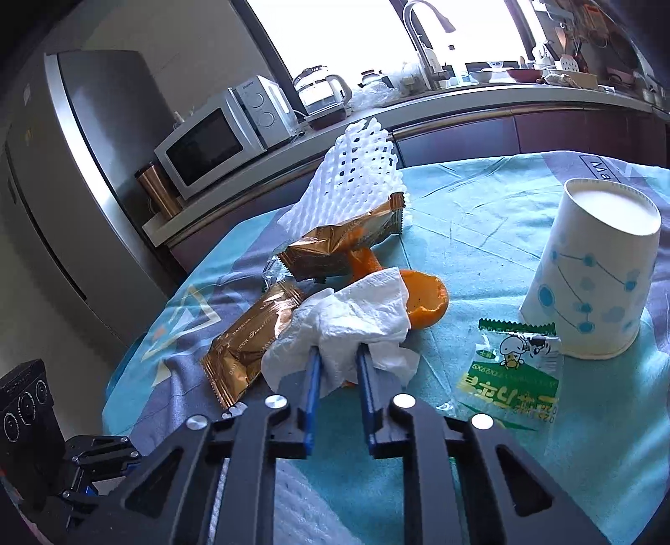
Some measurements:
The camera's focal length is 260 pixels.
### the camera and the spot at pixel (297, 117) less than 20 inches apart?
no

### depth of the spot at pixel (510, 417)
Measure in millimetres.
approximately 78 millimetres

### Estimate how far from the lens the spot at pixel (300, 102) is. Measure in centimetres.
approximately 86 centimetres

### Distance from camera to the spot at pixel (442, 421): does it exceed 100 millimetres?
no

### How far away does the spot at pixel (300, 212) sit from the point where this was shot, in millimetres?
approximately 186 millimetres

